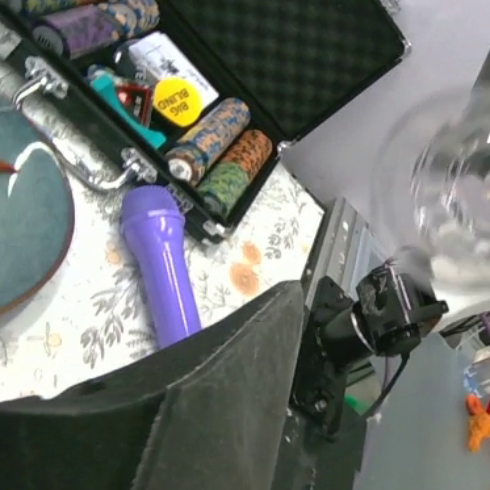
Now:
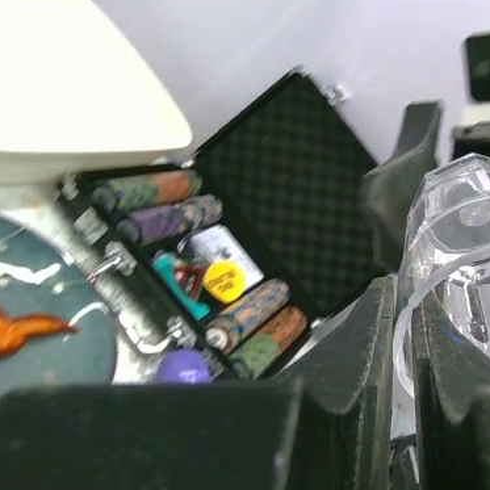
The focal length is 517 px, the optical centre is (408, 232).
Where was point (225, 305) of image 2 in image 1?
[182, 131]
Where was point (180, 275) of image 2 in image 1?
[124, 96]
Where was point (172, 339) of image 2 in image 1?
[131, 173]
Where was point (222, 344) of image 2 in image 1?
[187, 176]
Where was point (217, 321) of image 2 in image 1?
[177, 150]
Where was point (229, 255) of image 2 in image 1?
[176, 70]
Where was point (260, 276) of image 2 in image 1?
[215, 95]
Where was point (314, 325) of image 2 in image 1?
[280, 149]
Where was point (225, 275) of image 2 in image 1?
[176, 94]
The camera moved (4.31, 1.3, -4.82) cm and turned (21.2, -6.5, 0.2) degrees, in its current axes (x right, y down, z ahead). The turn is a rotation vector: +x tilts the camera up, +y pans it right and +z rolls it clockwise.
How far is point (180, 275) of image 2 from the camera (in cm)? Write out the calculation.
Match in image 1: (124, 96)
Lens distortion: small
Without the rotation = (124, 96) rotated by (-21.2, 6.5, -0.2) degrees = (202, 293)
Shift in x = 202 - 180 = 22 px
Pixels from centre = 202 - 408 = -206 px
Depth = (focal length · move right - pixels from centre · move ahead) / shift = (517 · 4.31 - (-206) · (-4.82)) / 22 = (2228.27 - 992.92) / 22 = 1235.35 / 22 = 56.2 cm
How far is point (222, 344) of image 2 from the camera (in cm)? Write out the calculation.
Match in image 1: (187, 176)
Lens distortion: small
Without the rotation = (187, 176) rotated by (-21.2, 6.5, -0.2) degrees = (249, 370)
Shift in x = 249 - 222 = 27 px
Pixels from centre = 249 - 408 = -159 px
Depth = (focal length · move right - pixels from centre · move ahead) / shift = (517 · 4.31 - (-159) · (-4.82)) / 27 = (2228.27 - 766.38) / 27 = 1461.89 / 27 = 54.1 cm
